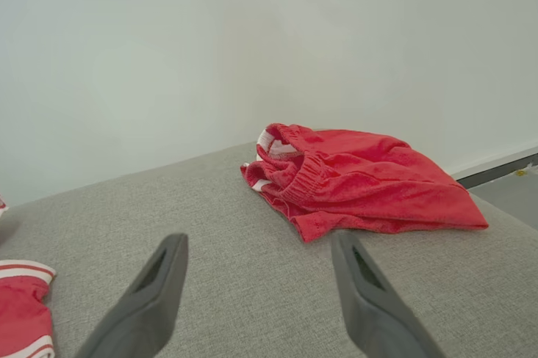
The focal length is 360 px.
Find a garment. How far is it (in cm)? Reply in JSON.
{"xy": [342, 178], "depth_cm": 26.1}
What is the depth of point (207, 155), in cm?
46.4
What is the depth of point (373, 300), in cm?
8.4
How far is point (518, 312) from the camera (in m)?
0.210
